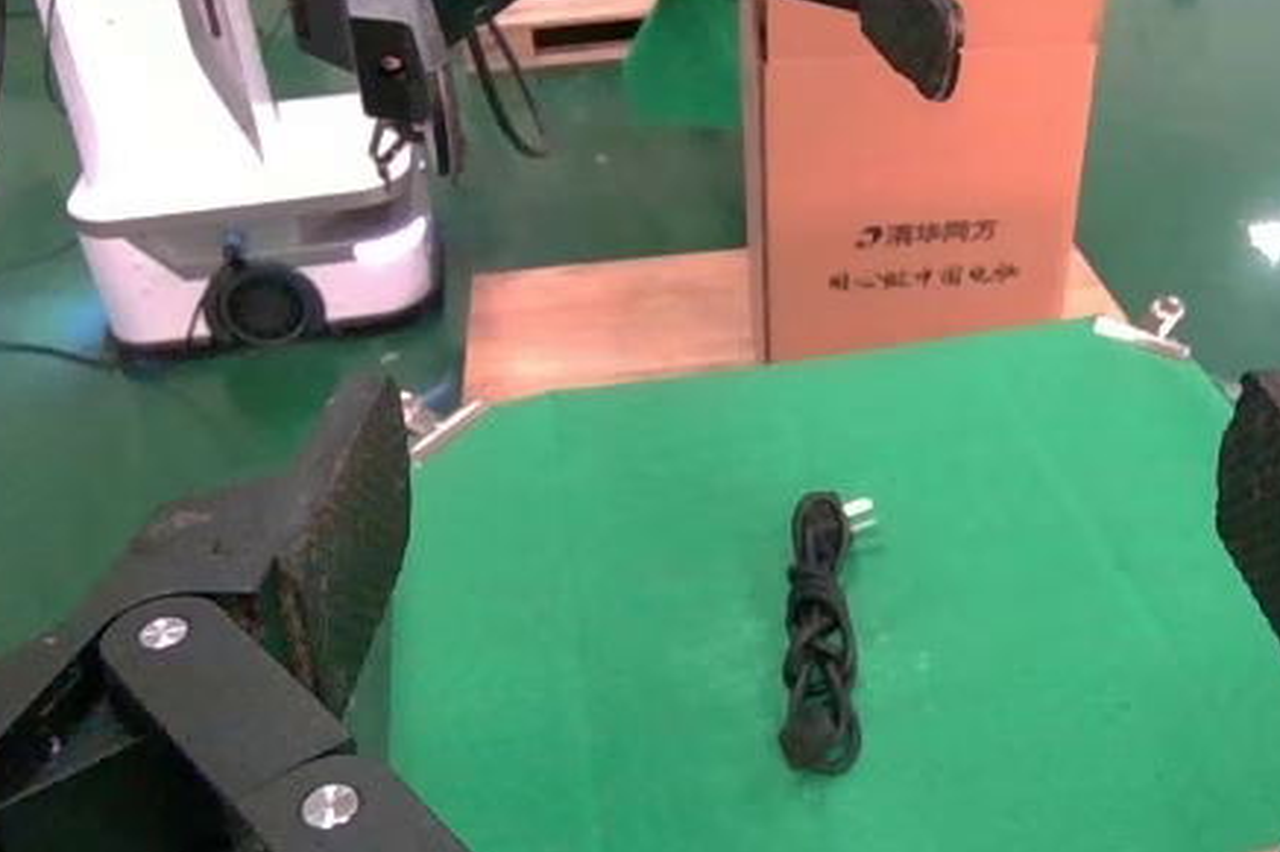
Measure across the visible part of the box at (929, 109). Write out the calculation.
True span ~ 40.5 cm
Opposite edges: (745, 116), (1090, 103)
Apparent span = sqrt((1090 - 745)**2 + (116 - 103)**2) = 345 px
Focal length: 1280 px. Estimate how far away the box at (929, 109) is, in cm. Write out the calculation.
Distance = focal length * true span / apparent span = 1280 * 40.5 / 345 = 150.3 cm
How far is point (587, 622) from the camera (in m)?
0.753
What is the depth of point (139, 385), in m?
2.143
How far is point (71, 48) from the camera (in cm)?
193.5
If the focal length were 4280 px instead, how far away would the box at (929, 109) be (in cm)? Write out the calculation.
Distance = focal length * true span / apparent span = 4280 * 40.5 / 345 = 502.4 cm
